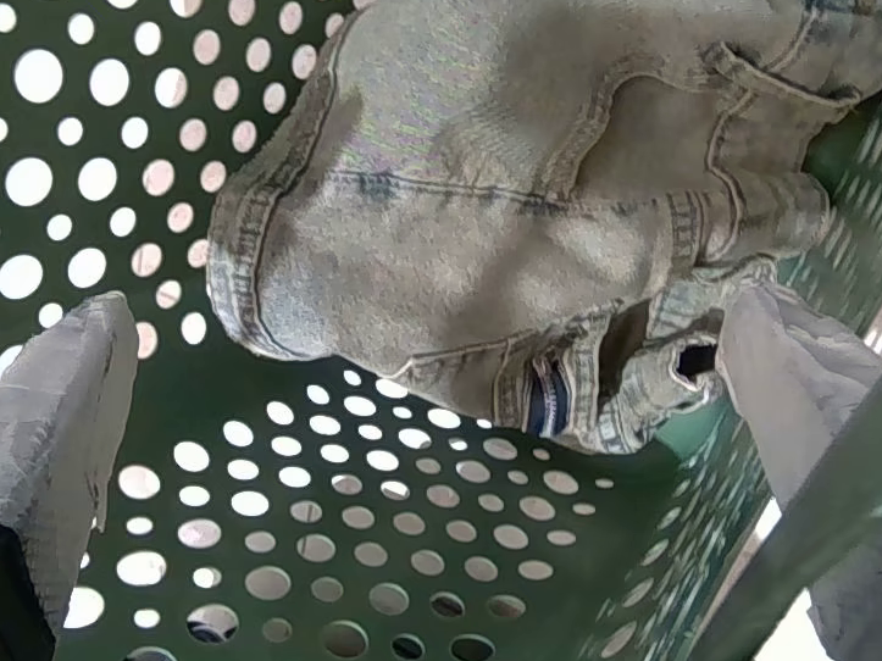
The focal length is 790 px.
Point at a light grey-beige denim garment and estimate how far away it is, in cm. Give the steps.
Position in the image: (510, 205)
Edges: (314, 74), (825, 227)
Size in the image = √((825 − 314)² + (227 − 74)²) = 533 px
Real size ≈ 22.8 cm
Depth = focal length × real size ÷ size in the image = 790 × 22.8 ÷ 533 = 33.8 cm
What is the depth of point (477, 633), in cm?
29.7
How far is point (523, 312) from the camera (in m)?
0.341
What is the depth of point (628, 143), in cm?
34.7
